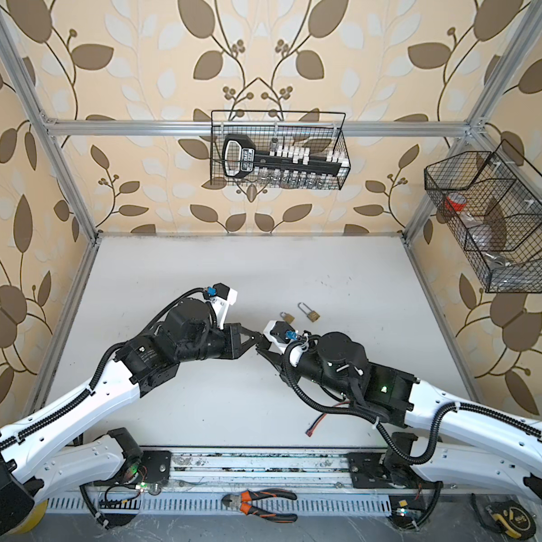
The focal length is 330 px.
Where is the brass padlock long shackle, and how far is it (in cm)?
(313, 315), 100.6 cm
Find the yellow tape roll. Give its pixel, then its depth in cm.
(39, 511), 70.4 cm
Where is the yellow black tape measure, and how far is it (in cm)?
(514, 519), 66.5 cm
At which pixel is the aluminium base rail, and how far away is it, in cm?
(315, 481), 73.9 cm
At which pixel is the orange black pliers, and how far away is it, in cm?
(241, 501), 70.7 cm
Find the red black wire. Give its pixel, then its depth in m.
(308, 433), 0.805 m
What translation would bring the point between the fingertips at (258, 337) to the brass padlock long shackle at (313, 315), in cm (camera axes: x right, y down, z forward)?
19.2, -0.3, 30.3
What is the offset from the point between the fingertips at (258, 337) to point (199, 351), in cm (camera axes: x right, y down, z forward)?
-11.4, 0.3, -10.5
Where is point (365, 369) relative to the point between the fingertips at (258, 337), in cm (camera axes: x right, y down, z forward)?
16.9, 2.3, -14.4
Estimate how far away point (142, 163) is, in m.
1.05
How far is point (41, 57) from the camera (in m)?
0.82
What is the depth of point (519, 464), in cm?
45.3
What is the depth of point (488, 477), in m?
0.52
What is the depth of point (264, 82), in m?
0.86
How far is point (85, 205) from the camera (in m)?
1.18
